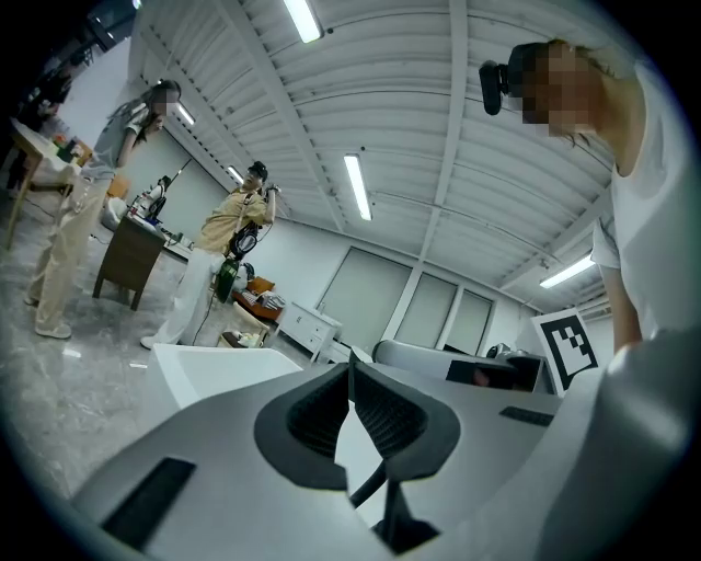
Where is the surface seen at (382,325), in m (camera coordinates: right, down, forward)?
(0.677, 0.903, 3.299)

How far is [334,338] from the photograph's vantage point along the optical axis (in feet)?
11.218

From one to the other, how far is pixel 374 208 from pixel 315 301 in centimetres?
232.5

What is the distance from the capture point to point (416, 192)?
2100 millimetres

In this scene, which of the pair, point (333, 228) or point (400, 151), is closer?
point (400, 151)

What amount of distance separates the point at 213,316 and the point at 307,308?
5.426ft

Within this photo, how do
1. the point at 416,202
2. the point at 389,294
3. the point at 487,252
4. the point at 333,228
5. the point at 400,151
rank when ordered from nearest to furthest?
the point at 400,151
the point at 416,202
the point at 487,252
the point at 389,294
the point at 333,228

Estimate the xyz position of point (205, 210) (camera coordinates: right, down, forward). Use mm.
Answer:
(-4400, -2176, 3856)

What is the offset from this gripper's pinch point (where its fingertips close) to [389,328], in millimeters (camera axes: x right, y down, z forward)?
(767, 852, 3022)

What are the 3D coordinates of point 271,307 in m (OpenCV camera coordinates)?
(-1.670, 0.536, 3.296)

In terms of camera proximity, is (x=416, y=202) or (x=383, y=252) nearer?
(x=416, y=202)

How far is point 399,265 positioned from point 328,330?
207.0cm

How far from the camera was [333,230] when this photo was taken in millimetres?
4022

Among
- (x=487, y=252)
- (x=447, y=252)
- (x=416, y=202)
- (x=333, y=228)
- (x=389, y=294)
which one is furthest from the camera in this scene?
(x=333, y=228)

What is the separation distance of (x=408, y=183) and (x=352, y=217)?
1.668m

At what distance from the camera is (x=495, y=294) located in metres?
2.791

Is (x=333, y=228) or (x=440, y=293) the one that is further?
(x=333, y=228)

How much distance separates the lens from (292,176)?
9.960ft

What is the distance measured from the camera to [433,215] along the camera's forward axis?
209.8cm

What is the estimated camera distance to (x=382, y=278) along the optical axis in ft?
11.809

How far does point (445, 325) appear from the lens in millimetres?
2881

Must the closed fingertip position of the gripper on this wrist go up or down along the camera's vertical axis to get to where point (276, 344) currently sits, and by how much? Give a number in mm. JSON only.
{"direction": "down", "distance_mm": 1056}

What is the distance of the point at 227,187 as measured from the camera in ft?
13.433

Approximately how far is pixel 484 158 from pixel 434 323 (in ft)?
9.255

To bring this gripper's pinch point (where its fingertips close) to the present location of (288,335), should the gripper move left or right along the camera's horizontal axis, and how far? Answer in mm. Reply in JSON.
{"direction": "left", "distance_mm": 1295}

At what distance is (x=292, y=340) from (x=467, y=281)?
385.7 cm

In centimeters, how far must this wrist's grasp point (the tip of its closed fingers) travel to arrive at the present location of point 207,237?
149.0
